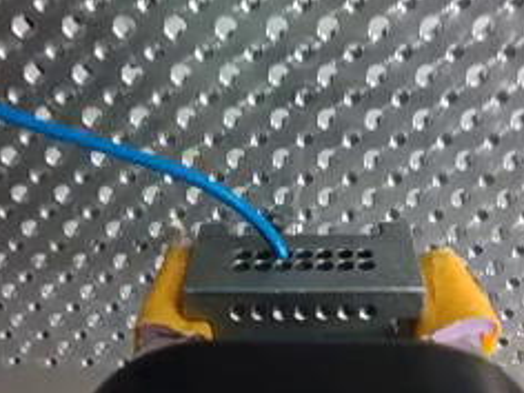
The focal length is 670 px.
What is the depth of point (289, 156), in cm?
29.4
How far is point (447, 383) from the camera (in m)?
0.084
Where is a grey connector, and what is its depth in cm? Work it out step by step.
Location: (303, 285)
Endpoints: (185, 281), (420, 281)
Apparent size = 420 - 185 = 235 px
Real size ≈ 4.1 cm
Distance = focal length × real size / apparent size = 670 × 4.1 / 235 = 11.7 cm
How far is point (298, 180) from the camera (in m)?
0.301
